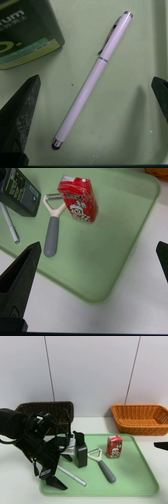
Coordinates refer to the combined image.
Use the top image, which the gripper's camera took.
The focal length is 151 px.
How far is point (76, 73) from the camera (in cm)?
14.0
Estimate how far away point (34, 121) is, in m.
0.141
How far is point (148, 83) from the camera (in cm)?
14.2
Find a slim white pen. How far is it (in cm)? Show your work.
Pixel: (90, 86)
Edges: (52, 148), (128, 11)
Size in the image = √((128 − 52)² + (148 − 11)²) = 157 px
Physical size ≈ 14.2 cm
Depth = focal length × physical size / size in the image = 151 × 14.2 / 157 = 13.7 cm
